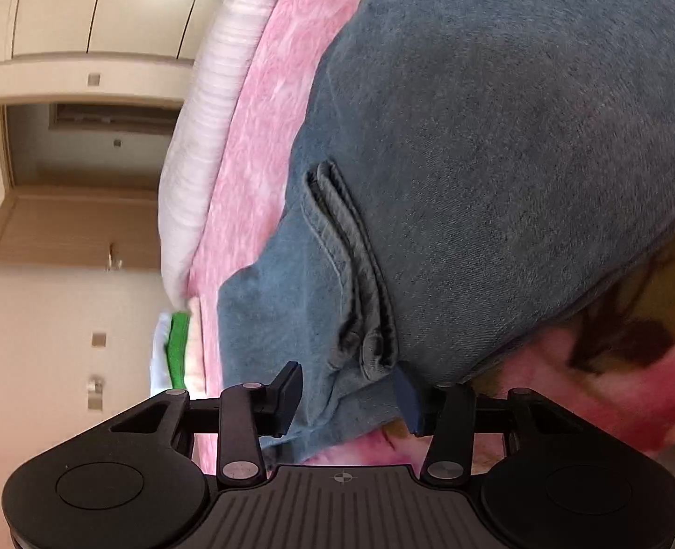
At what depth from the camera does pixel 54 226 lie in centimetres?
165.4

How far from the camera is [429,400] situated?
9.6cm

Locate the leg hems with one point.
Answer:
(372, 346)

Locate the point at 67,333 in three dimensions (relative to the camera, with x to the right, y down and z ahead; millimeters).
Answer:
(-1548, 319, 1544)

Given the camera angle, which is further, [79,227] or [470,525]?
[79,227]

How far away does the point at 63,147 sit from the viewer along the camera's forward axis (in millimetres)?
2150

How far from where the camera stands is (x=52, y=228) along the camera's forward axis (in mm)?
1643

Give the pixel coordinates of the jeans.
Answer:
[507,149]

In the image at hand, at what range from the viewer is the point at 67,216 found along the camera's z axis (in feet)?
5.603

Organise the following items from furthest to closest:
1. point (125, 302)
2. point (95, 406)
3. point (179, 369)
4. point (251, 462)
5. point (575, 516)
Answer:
point (125, 302), point (95, 406), point (179, 369), point (251, 462), point (575, 516)

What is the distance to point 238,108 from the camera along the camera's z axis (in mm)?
686

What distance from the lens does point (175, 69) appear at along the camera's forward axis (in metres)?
1.523

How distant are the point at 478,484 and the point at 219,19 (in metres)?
0.858

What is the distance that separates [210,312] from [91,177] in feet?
8.473

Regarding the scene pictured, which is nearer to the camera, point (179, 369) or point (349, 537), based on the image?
point (349, 537)

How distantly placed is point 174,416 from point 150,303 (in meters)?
2.049

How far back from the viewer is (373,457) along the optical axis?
219 mm

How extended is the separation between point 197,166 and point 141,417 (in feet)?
2.737

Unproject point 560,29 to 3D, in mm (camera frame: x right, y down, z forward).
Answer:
(96, -109, 101)
